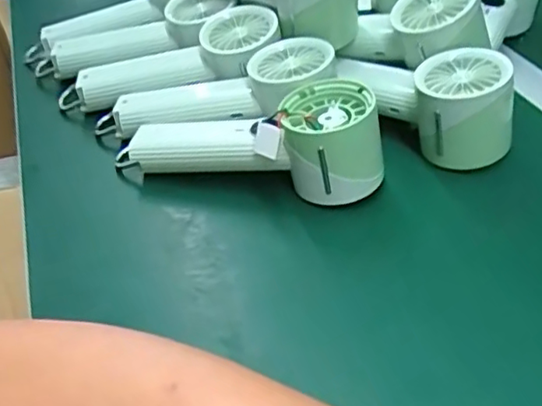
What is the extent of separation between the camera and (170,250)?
400 millimetres

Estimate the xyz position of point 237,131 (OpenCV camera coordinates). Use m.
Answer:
(-0.023, -0.050, 0.419)

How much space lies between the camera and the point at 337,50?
48.5 centimetres

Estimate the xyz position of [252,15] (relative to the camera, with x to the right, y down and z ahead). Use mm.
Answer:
(-15, -150, 485)

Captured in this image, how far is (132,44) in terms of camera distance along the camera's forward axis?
53.2 cm

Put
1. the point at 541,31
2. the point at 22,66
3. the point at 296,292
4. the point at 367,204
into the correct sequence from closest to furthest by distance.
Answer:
the point at 296,292 → the point at 367,204 → the point at 22,66 → the point at 541,31

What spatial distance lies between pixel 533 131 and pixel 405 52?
0.366 ft

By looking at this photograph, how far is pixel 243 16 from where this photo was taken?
0.485m

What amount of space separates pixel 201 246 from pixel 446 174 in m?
0.182

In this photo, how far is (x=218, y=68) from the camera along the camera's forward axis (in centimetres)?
46.9

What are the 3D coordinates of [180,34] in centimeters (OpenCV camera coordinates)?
(-7.7, -14.3, 51.7)

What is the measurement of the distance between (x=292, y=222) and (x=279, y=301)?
0.067 metres

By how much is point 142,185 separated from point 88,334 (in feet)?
0.680

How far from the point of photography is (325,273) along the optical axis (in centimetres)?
36.7

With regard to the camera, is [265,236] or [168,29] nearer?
[265,236]

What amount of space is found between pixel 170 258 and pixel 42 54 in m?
0.281

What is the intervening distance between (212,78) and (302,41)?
77 mm

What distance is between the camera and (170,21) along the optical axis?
50.9 cm

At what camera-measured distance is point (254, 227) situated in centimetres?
39.5

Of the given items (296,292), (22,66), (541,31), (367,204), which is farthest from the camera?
(541,31)

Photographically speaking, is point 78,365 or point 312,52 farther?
point 312,52

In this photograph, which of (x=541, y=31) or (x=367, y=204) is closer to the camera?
(x=367, y=204)

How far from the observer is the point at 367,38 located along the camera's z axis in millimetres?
496
